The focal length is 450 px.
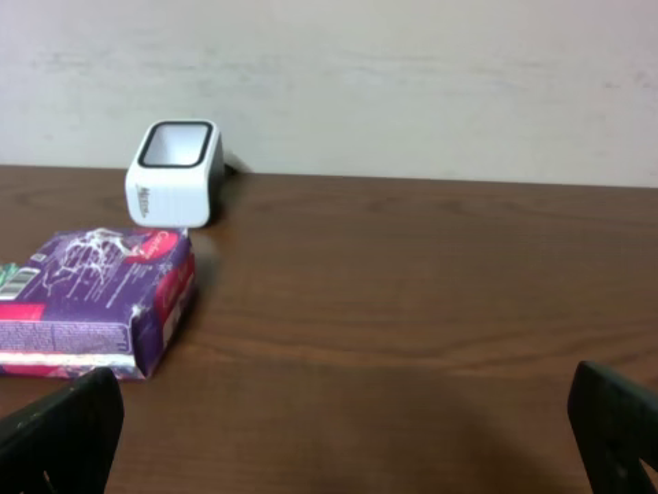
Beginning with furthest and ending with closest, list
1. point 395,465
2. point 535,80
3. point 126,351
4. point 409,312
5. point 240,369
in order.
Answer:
point 535,80 > point 409,312 > point 240,369 > point 126,351 > point 395,465

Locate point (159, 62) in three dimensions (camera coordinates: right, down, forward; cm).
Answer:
(-21.2, -23.2, 55.9)

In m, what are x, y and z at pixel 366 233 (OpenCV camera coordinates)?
(0.041, -0.014, 0.480)

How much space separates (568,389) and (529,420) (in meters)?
0.044

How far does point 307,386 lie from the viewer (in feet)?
0.998

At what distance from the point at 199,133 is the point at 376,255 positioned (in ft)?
0.823

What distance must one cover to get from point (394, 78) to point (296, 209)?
199 millimetres

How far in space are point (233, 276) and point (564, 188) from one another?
0.439 metres

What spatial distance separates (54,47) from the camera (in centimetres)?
56.4

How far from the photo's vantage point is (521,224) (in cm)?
49.5

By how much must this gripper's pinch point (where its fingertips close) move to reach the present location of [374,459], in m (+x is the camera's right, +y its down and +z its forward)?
(0.025, 0.089, 0.163)

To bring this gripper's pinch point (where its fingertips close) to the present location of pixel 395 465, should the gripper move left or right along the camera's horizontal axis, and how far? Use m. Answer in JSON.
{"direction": "right", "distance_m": 0.036}

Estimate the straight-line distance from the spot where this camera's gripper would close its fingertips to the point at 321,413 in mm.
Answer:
203

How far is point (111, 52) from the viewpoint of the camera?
560mm

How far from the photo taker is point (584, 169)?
57.1 cm

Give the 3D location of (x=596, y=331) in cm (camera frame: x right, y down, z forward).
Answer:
(21.2, 6.7, 34.6)

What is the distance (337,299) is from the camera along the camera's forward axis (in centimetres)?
38.3

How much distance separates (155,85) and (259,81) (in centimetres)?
13.8

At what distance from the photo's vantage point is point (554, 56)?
504 mm

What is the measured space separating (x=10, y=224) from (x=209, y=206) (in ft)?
0.766

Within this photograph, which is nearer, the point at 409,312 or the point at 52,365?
the point at 52,365

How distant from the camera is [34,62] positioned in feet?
1.894

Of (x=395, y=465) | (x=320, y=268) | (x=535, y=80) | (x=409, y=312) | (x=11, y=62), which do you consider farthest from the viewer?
(x=11, y=62)

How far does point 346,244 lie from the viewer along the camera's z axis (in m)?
0.461

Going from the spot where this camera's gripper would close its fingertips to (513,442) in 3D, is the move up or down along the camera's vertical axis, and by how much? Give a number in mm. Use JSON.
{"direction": "down", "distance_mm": 83}

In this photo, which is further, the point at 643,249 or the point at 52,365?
the point at 643,249

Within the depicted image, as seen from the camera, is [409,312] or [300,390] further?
[409,312]
